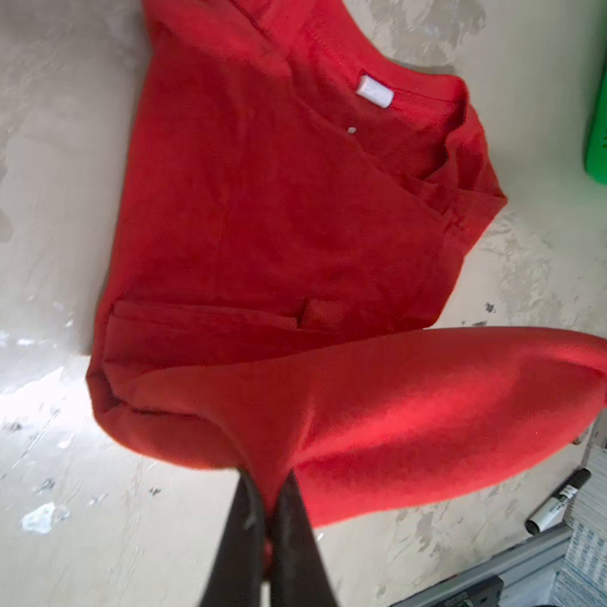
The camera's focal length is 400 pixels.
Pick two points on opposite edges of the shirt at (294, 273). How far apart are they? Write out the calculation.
Actual size ≈ 21.6 cm
Edge pixels: (151, 56), (443, 500)
Apparent size = sqrt((443 - 151)^2 + (500 - 56)^2) = 531 px
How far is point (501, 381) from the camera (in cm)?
16.6
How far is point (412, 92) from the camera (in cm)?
27.1
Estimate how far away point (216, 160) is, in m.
0.213
